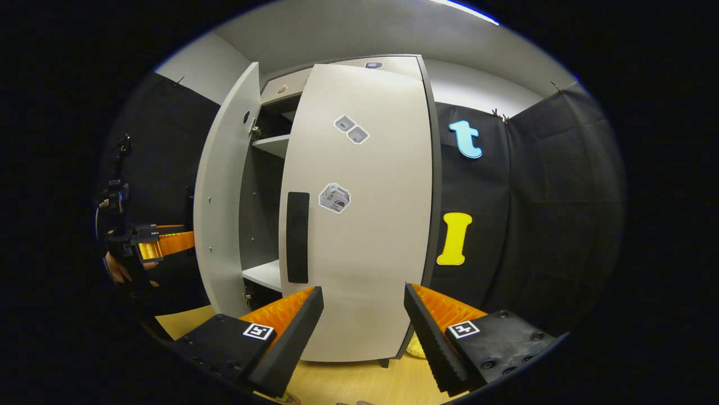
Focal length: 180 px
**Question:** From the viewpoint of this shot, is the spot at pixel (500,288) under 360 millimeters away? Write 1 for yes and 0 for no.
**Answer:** 0

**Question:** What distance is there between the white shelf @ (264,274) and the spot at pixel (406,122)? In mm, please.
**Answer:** Estimated: 557 millimeters.

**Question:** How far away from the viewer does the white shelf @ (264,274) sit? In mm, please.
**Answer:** 431 millimeters from the camera.

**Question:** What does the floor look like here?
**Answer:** Light, yellowish wood-look flooring

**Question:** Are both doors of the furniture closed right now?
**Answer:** No, the left door is swung open while the right one looks shut or nearly so.

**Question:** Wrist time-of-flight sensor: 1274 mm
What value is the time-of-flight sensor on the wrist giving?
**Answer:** The wrist time-of-flight sensor reads 1274 mm.

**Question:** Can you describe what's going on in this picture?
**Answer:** A wide, round fisheye view shows a pale two-door cabinet with its left side open, revealing shelves inside. Two black and orange gripper fingers reach in from the bottom, and black curtains hang on both sides. A blue letter t and a yellow letter-like shape decorate the curtain on the right.

